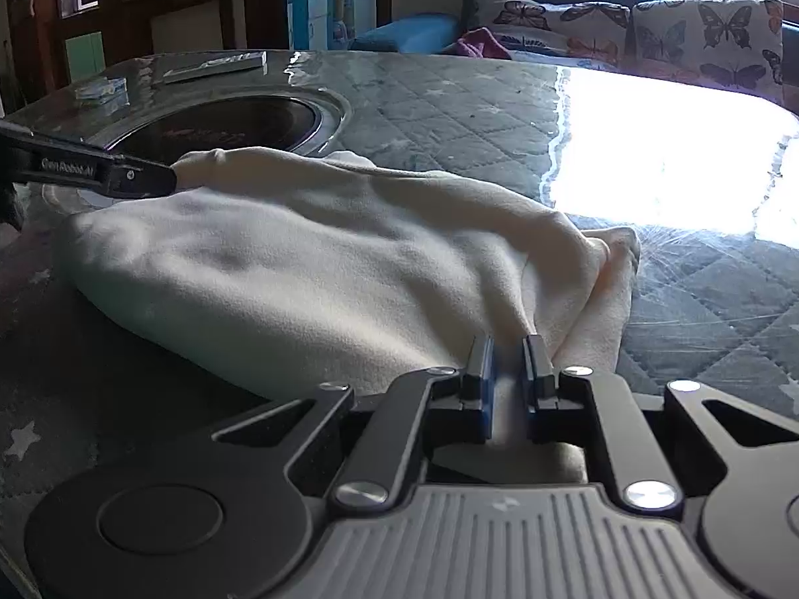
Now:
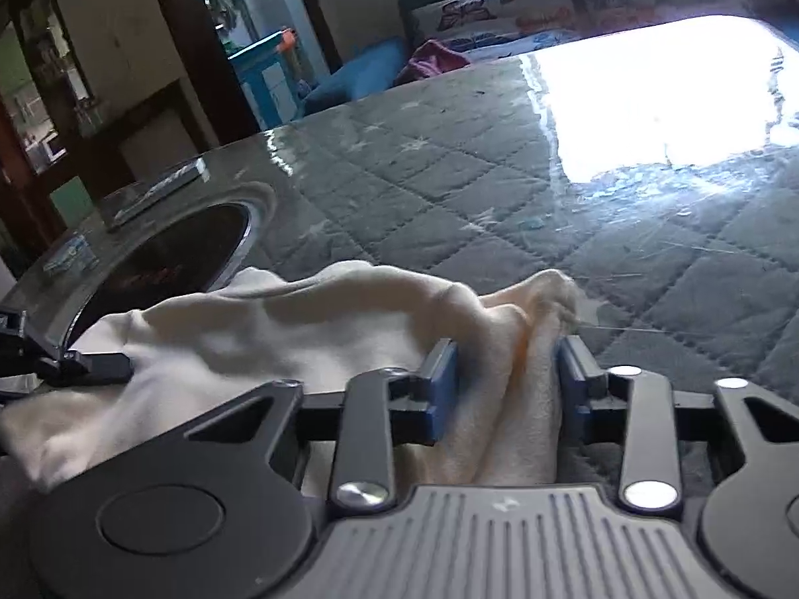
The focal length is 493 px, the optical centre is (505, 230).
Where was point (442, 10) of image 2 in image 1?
[504, 5]
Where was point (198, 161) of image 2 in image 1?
[262, 54]
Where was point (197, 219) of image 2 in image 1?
[261, 102]
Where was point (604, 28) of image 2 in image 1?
[647, 74]
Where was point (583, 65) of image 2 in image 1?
[644, 98]
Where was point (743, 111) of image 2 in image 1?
[769, 176]
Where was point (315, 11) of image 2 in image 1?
out of view
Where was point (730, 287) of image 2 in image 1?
[741, 282]
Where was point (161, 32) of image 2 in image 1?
out of view
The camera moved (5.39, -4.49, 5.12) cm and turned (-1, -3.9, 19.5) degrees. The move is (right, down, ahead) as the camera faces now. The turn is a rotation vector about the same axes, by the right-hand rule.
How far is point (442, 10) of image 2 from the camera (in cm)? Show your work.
In image 1: (504, 5)
Lens distortion: too large to triangulate
Estimated depth ~ 171.7 cm
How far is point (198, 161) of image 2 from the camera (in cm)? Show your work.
In image 1: (262, 54)
Lens distortion: too large to triangulate
Estimated depth ~ 59.8 cm
